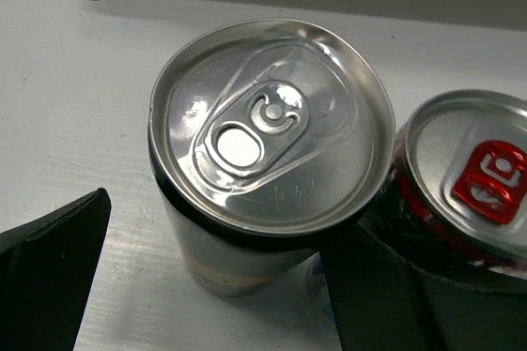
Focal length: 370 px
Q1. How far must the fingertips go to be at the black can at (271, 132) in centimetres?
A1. approx. 7.7 cm

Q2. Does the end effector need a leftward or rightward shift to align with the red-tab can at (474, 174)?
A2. right

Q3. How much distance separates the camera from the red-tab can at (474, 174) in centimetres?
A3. approx. 9.7 cm

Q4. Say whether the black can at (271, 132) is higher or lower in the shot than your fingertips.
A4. higher

